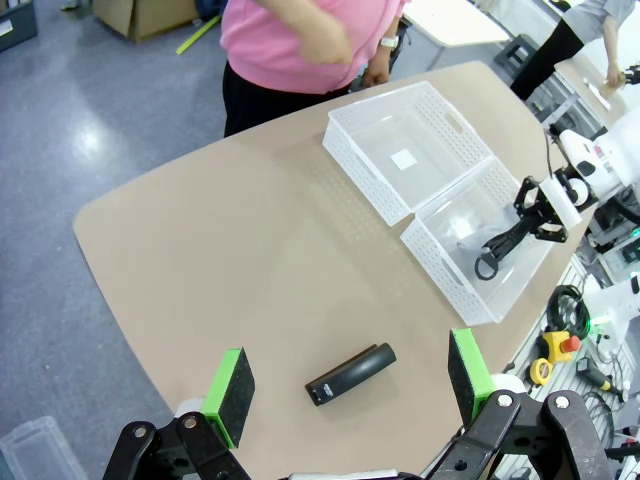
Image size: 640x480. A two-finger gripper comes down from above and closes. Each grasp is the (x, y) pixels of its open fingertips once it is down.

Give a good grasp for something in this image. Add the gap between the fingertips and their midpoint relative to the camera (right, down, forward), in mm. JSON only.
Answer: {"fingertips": [[338, 358], [356, 390]], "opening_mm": 51, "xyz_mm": [36, 172, 461]}

